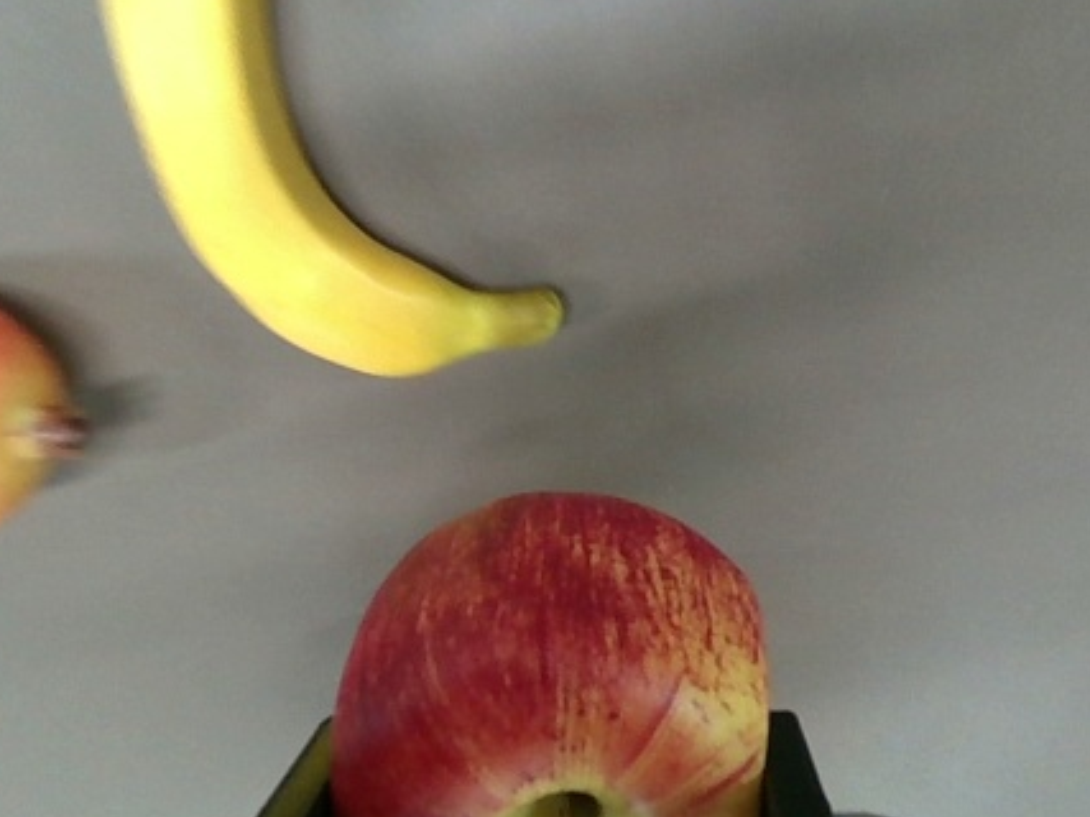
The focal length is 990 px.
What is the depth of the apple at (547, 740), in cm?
13.8
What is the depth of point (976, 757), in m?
0.42
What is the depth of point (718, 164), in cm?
30.7
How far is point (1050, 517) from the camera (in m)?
0.37
